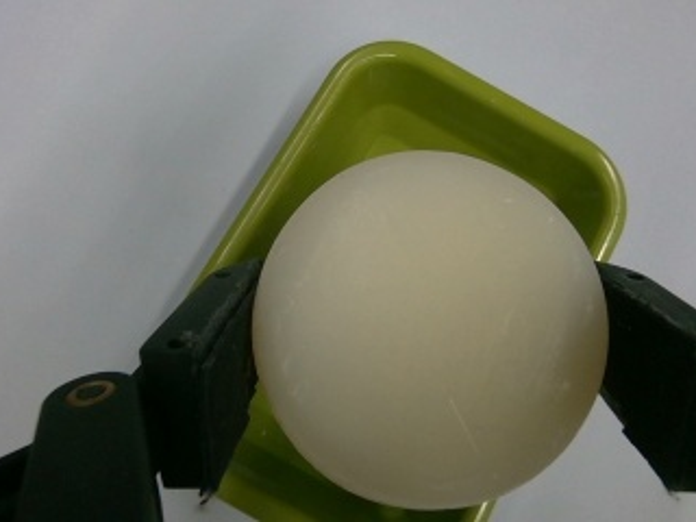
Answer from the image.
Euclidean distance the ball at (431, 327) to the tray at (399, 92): 0.095 metres
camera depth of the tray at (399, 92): 0.146 metres
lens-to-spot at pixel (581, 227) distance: 0.136 metres
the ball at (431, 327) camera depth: 0.075 metres
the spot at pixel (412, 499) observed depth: 0.075 metres
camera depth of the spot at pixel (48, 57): 0.170 metres
